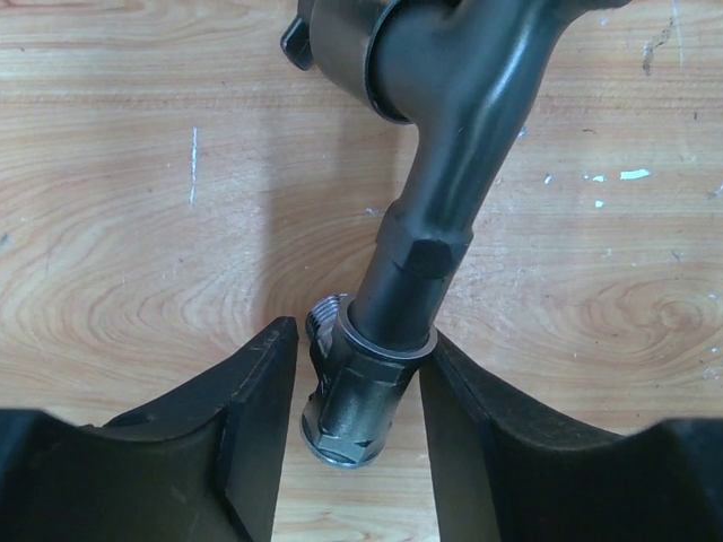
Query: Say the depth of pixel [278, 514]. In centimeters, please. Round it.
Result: About 17 centimeters from the camera.
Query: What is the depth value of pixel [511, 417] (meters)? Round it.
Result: It's roughly 0.08 meters from the lens.
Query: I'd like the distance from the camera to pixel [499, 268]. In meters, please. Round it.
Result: Its depth is about 0.15 meters.
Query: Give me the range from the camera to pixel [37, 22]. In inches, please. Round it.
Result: That's 5 inches.
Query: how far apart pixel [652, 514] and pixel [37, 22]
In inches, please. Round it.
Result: Roughly 7 inches.
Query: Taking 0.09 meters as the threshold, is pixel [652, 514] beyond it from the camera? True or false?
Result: false
